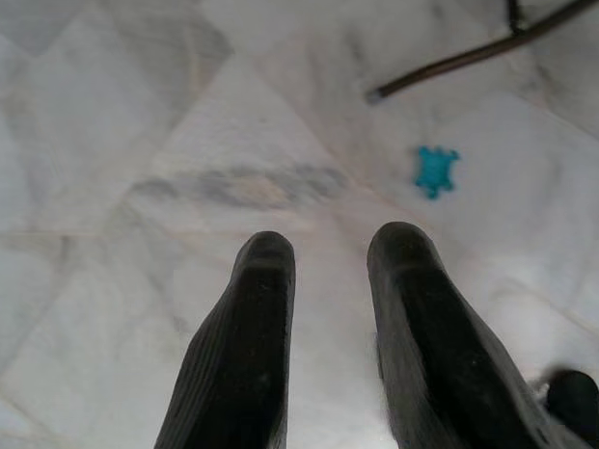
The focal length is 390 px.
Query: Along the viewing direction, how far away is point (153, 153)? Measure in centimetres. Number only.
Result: 70.1
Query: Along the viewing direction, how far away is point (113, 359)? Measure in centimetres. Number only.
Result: 63.7
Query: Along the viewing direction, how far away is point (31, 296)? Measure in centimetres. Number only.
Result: 66.8
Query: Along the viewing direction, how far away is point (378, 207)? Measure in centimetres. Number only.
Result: 64.2
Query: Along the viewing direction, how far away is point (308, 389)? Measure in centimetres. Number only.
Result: 60.5
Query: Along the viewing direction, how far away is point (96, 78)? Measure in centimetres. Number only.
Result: 79.7
